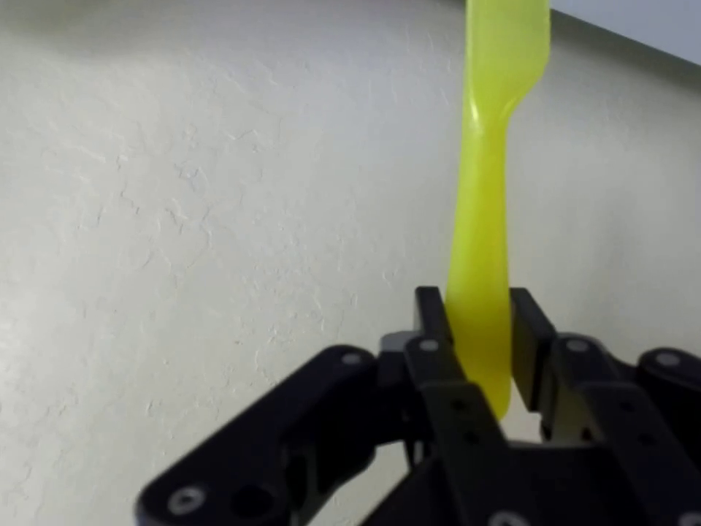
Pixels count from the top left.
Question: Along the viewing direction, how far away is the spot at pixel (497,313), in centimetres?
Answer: The spot at pixel (497,313) sits about 15.9 cm away.

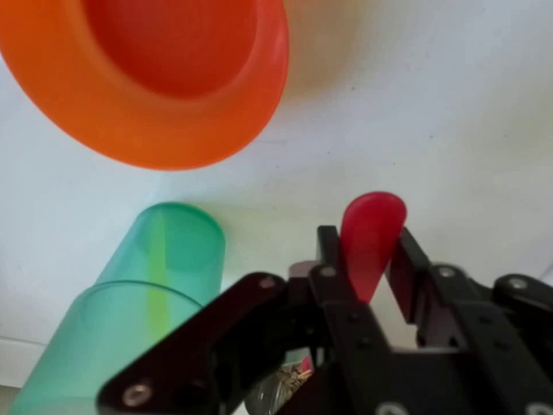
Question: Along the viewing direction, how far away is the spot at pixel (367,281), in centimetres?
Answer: The spot at pixel (367,281) sits about 16.9 cm away.

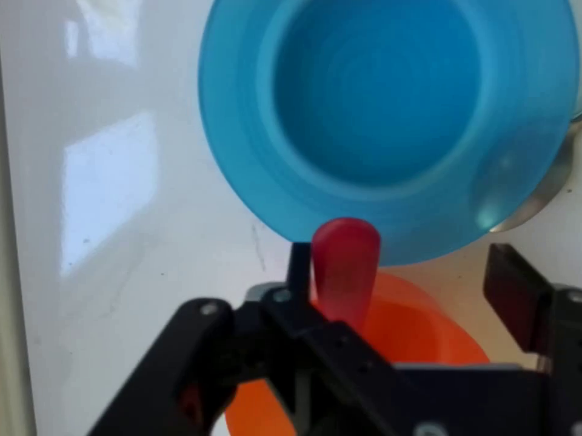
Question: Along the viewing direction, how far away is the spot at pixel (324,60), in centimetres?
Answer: The spot at pixel (324,60) sits about 17.9 cm away.

